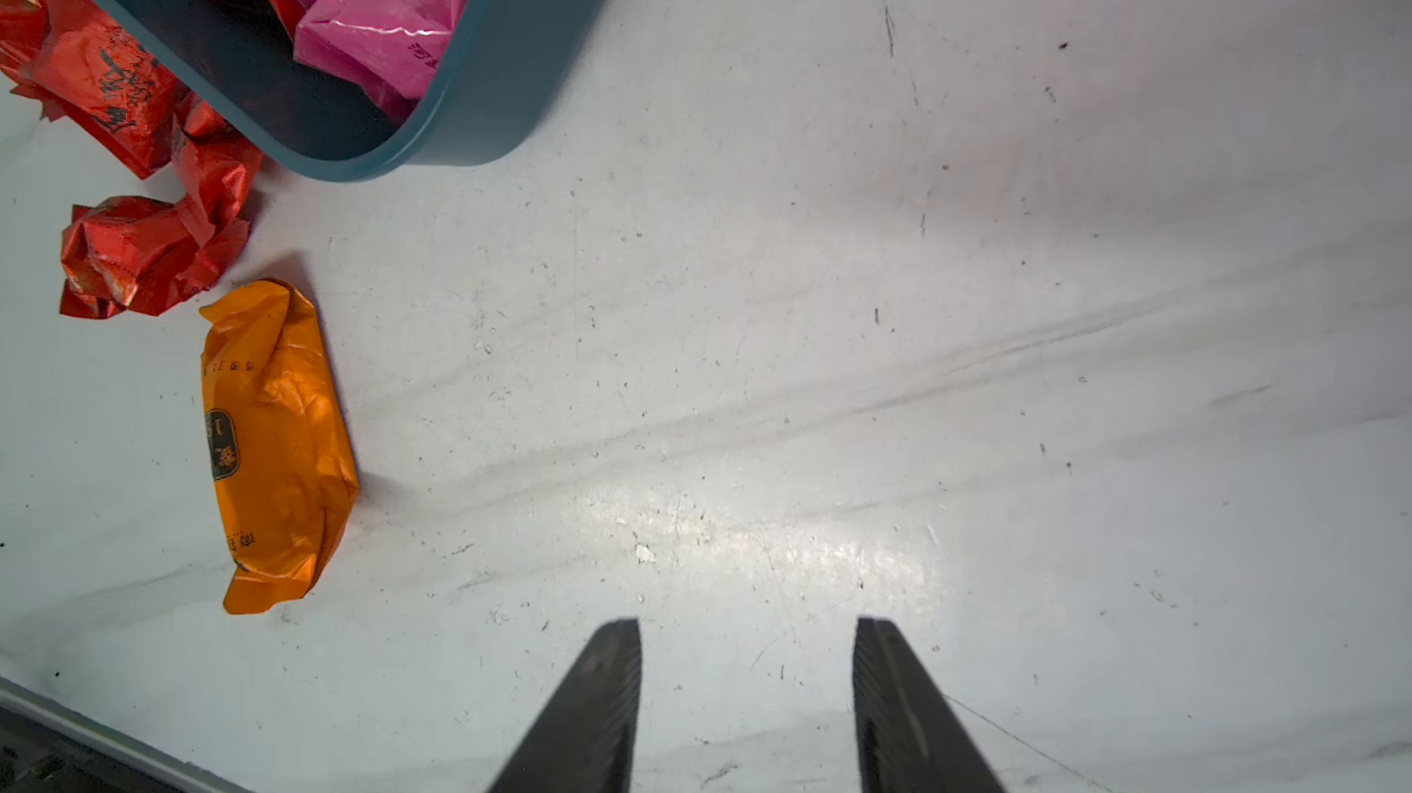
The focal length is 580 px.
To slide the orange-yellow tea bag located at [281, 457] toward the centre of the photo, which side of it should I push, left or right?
left
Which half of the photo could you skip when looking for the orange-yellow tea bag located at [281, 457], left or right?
right
